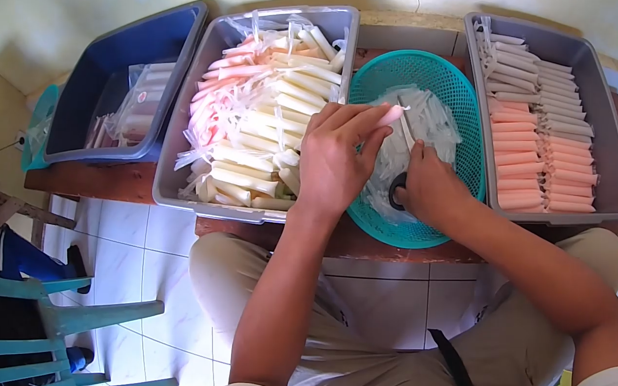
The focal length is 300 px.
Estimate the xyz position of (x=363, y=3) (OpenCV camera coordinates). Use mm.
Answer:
(94, -399, 533)

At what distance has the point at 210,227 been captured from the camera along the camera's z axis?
548 millimetres

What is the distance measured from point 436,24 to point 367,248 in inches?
18.75

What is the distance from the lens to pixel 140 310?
73.6 cm

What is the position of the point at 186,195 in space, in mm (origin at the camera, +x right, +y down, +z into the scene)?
(-211, 4, 481)

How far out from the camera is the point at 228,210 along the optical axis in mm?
410

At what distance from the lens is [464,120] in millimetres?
432

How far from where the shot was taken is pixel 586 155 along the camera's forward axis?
1.261 ft

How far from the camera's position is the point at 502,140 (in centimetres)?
43.0

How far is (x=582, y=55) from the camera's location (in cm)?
38.0

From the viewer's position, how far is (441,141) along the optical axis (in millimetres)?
462

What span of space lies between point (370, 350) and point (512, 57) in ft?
1.910

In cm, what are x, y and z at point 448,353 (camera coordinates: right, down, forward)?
(23.6, 29.2, 43.5)

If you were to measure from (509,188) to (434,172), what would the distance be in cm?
13.6

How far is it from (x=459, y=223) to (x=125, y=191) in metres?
0.716

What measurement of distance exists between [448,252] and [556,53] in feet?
1.606

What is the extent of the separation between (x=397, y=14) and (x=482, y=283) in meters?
0.686

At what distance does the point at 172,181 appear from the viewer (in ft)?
1.550
